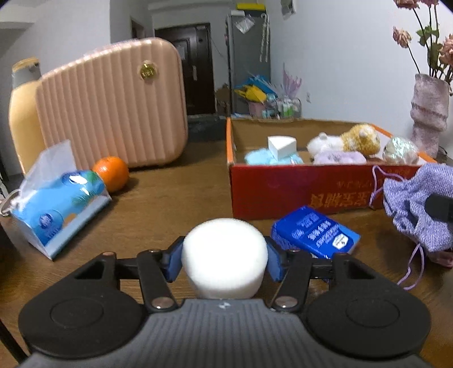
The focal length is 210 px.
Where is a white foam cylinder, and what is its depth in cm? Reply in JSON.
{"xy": [224, 258], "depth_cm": 11.4}
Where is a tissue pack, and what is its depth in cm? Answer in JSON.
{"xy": [305, 229], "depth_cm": 18.1}
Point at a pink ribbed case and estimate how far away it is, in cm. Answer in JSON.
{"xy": [96, 101], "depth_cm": 29.1}
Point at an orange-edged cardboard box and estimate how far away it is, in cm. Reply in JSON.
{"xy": [263, 192], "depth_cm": 21.7}
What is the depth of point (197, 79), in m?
4.064
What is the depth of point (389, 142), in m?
0.266
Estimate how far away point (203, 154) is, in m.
0.430
